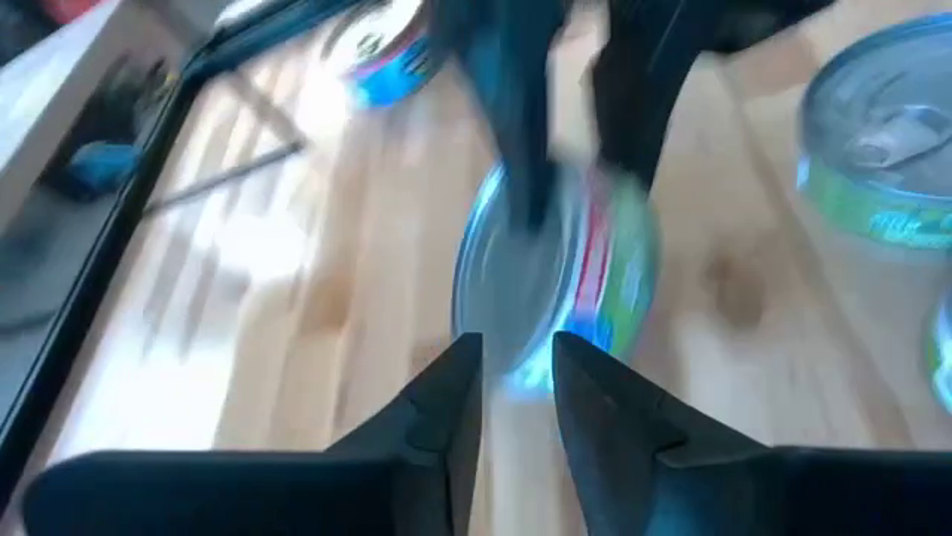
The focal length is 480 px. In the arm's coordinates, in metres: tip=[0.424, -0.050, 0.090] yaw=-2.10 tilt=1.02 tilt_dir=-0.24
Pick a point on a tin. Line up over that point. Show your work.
Tin: pixel (873, 180)
Spot straight below the gripper: (617, 455)
Offset right in the image ≈ 0.105 m
Offset up in the image ≈ 0.070 m
Image right, in the arm's axes = (cos(yaw), sin(yaw)) = (cos(-2.10), sin(-2.10)) = (-0.505, -0.863)
Image up, in the arm's axes = (-sin(yaw), cos(yaw)) = (0.863, -0.505)
Move = offset right * image right + offset up * image up = 0.105 * (-0.505, -0.863) + 0.070 * (0.863, -0.505) = (0.007, -0.126) m
Target = tip + move = (0.424, -0.050) + (0.007, -0.126) = (0.431, -0.176) m
Length of the move = sqrt(0.007^2 + (-0.126)^2) = 0.126 m
Lined up before the move (within 0.02 m)? 0.126 >= 0.02, so no
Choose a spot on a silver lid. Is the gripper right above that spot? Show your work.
Silver lid: pixel (513, 285)
Spot straight below the gripper: (617, 455)
Offset right in the image ≈ -0.012 m
Offset up in the image ≈ 0.039 m
Image right, in the arm's axes = (cos(yaw), sin(yaw)) = (cos(-2.10), sin(-2.10)) = (-0.505, -0.863)
Image up, in the arm's axes = (-sin(yaw), cos(yaw)) = (0.863, -0.505)
Move = offset right * image right + offset up * image up = -0.012 * (-0.505, -0.863) + 0.039 * (0.863, -0.505) = (0.040, -0.009) m
Target = tip + move = (0.424, -0.050) + (0.040, -0.009) = (0.464, -0.059) m
Length of the move = sqrt(0.040^2 + (-0.009)^2) = 0.041 m
Lined up (within 0.02 m)? 0.041 >= 0.02, so no
